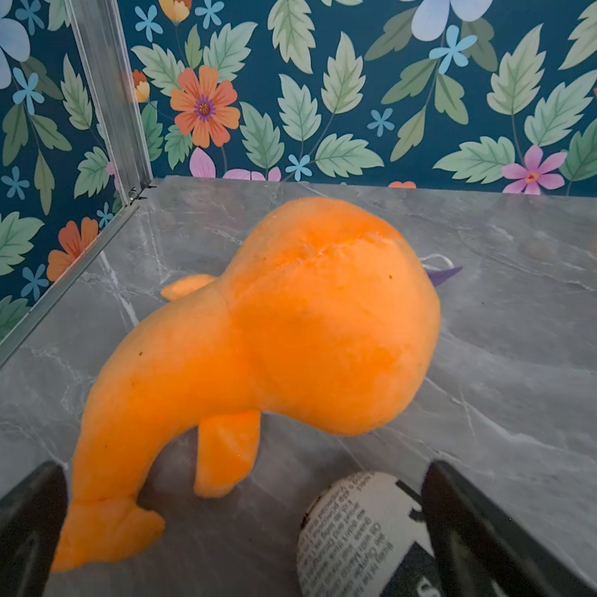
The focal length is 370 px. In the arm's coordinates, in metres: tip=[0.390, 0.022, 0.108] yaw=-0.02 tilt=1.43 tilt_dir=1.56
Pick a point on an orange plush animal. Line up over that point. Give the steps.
Orange plush animal: pixel (283, 339)
Going straight down, the gripper lands: below the picture
Offset right in the picture ≈ 0.013 m
Offset up in the picture ≈ 0.070 m
Picture right, in the arm's axes = (cos(yaw), sin(yaw)) = (cos(-0.02), sin(-0.02)) = (1.000, -0.020)
Picture up, in the arm's axes = (-sin(yaw), cos(yaw)) = (0.020, 1.000)
Move = offset right · picture right + offset up · picture up = 0.013 · (1.000, -0.020) + 0.070 · (0.020, 1.000) = (0.014, 0.070) m
Goal = tip + move = (0.390, 0.022) + (0.014, 0.070) = (0.404, 0.092) m
Length of the move = √(0.014² + 0.070²) = 0.071 m
Lined up to begin with (within 0.02 m)? 0.071 ≥ 0.02, so no
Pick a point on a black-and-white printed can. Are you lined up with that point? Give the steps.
Black-and-white printed can: pixel (356, 531)
Going straight down, the gripper lands: below the picture
Offset right in the picture ≈ 0.037 m
Offset up in the picture ≈ 0.013 m
Picture right, in the arm's axes = (cos(yaw), sin(yaw)) = (cos(-0.02), sin(-0.02)) = (1.000, -0.020)
Picture up, in the arm's axes = (-sin(yaw), cos(yaw)) = (0.020, 1.000)
Move = offset right · picture right + offset up · picture up = 0.037 · (1.000, -0.020) + 0.013 · (0.020, 1.000) = (0.037, 0.012) m
Goal = tip + move = (0.390, 0.022) + (0.037, 0.012) = (0.427, 0.034) m
Length of the move = √(0.037² + 0.012²) = 0.039 m
Lined up (within 0.02 m)? 0.039 ≥ 0.02, so no
